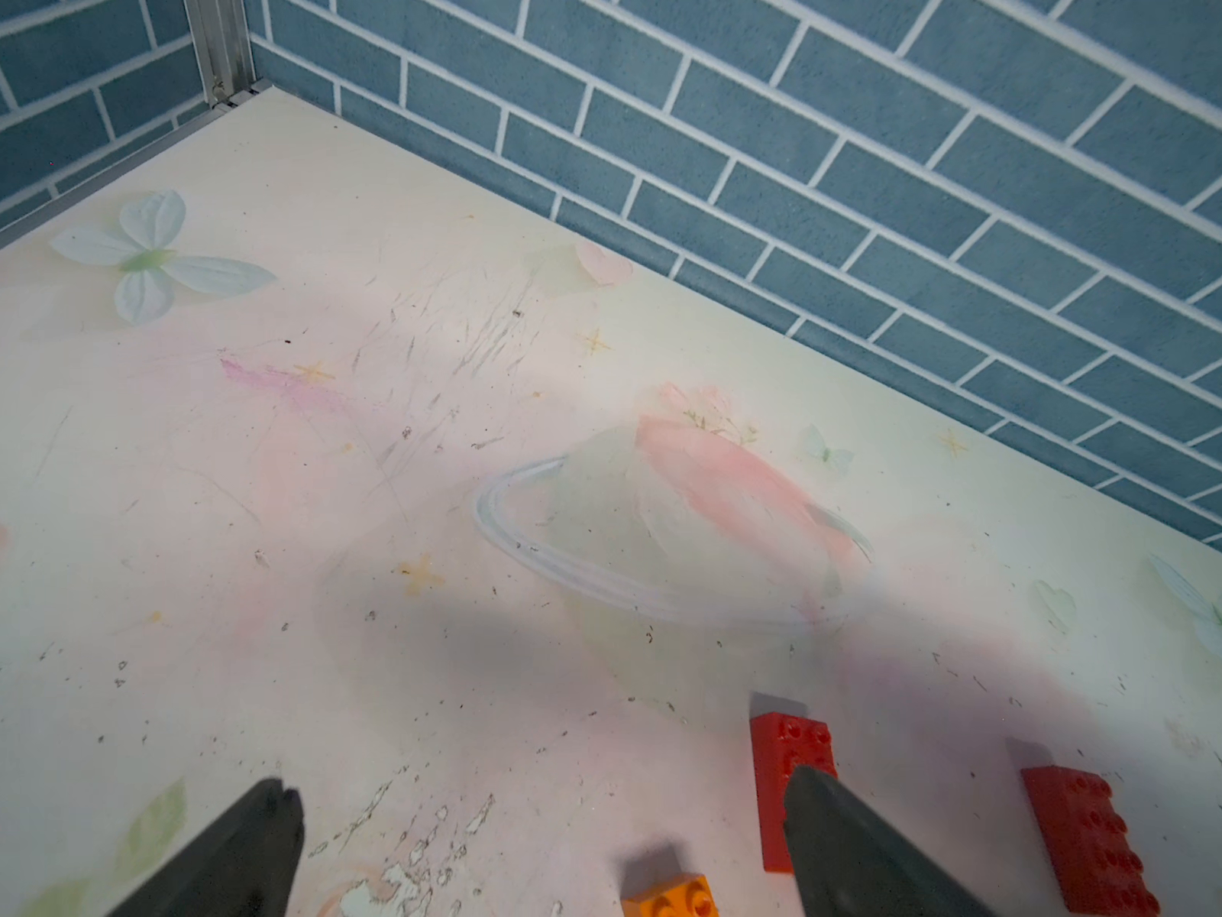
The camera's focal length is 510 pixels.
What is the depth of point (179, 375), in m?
0.280
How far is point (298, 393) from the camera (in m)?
0.293
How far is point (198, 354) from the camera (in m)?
0.289
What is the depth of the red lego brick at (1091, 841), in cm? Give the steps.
Actual span ~ 4.1 cm
Edge pixels: (1050, 859), (1126, 827)
Span in the image = sqrt((1126 - 1050)**2 + (859 - 827)**2) = 82 px
Depth = focal length * actual span / span in the image = 510 * 4.1 / 82 = 25.5 cm
